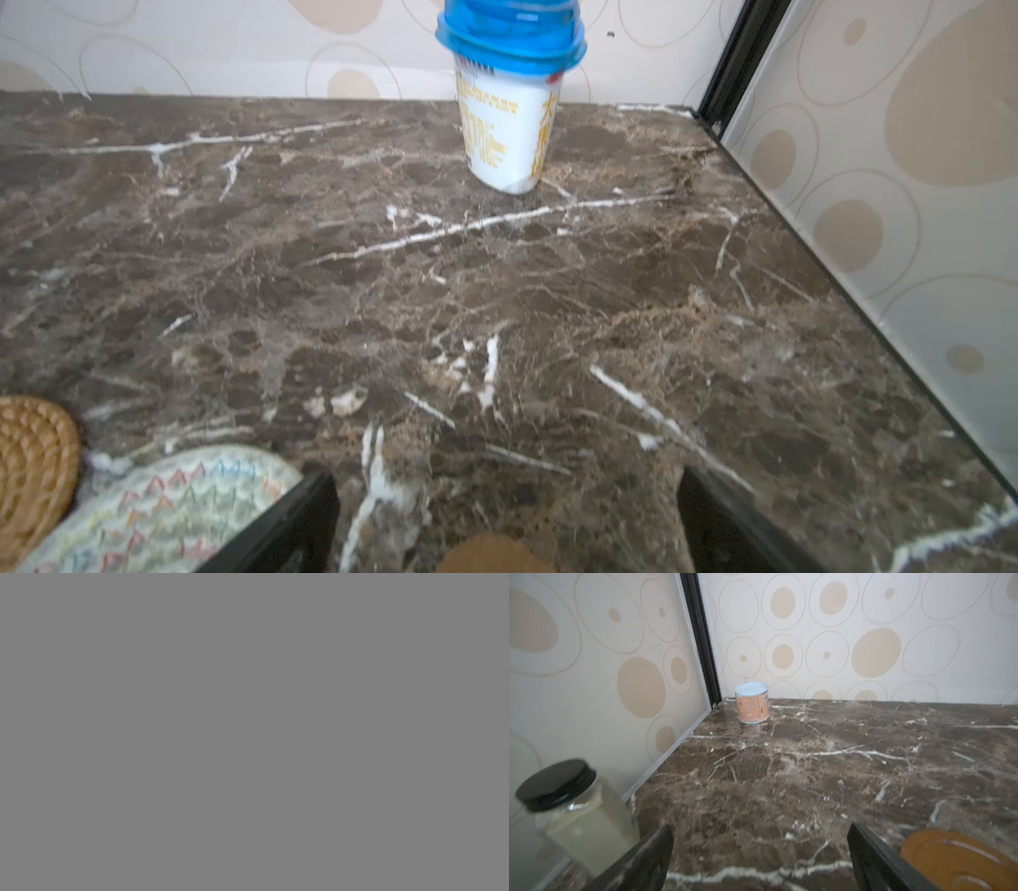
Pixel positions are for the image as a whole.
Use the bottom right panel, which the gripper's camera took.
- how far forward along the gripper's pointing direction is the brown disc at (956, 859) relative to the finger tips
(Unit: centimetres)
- 3.2 centimetres
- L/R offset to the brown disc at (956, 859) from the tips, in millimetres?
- right: 176 millimetres
